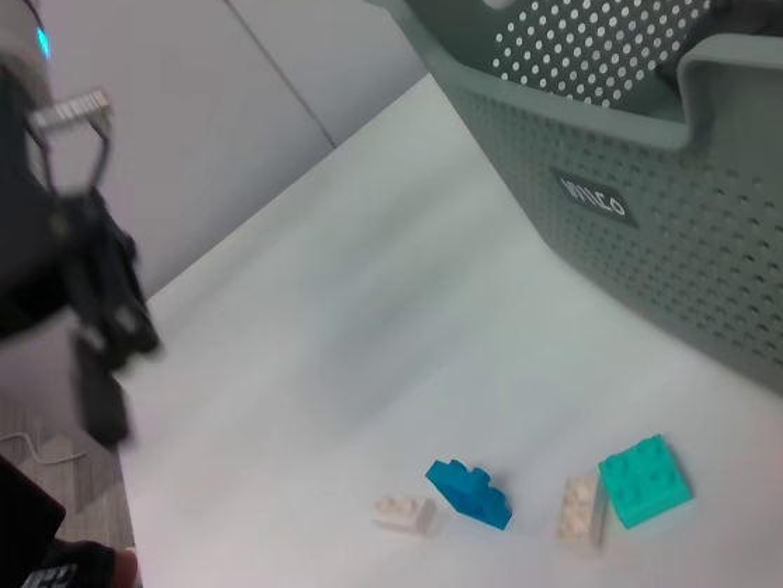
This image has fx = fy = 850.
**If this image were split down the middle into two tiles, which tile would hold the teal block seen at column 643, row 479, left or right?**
right

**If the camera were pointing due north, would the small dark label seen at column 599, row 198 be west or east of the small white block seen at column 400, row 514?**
east

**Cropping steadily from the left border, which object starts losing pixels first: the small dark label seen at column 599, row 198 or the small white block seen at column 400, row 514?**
the small white block

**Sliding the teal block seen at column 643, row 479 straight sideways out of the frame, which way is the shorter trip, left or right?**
right

